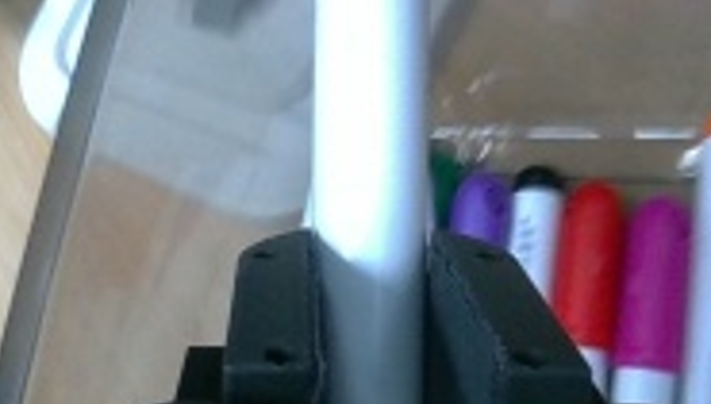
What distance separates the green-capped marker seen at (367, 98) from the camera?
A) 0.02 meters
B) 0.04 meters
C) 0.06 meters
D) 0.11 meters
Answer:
D)
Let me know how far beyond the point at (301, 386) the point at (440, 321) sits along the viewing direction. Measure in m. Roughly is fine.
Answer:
0.02 meters
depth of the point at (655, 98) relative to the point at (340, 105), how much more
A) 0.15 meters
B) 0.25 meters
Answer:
A)
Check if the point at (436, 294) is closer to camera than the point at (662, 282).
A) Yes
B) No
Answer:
A)
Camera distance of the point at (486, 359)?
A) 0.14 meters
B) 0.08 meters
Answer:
B)
